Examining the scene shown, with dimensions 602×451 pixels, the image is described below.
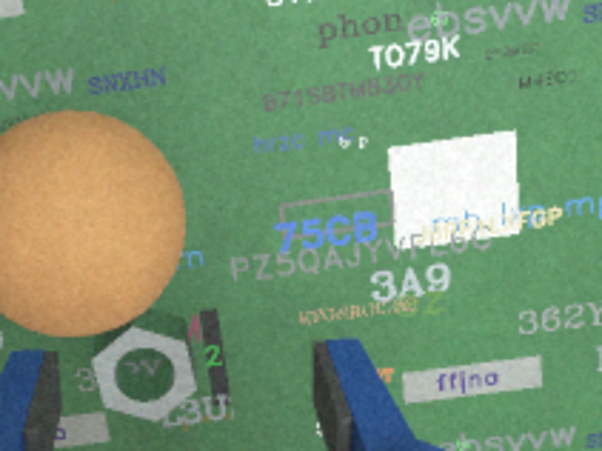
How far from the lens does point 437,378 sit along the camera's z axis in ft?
1.068

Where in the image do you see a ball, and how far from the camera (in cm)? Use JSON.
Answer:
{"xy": [72, 224], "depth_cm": 21.9}

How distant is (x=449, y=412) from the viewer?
331 mm

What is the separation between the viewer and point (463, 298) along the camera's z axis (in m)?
0.315

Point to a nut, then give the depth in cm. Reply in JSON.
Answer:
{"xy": [152, 386], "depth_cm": 30.4}

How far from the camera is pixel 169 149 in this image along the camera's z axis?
0.281 m

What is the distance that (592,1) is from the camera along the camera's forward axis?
282 mm

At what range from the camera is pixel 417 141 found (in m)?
0.292
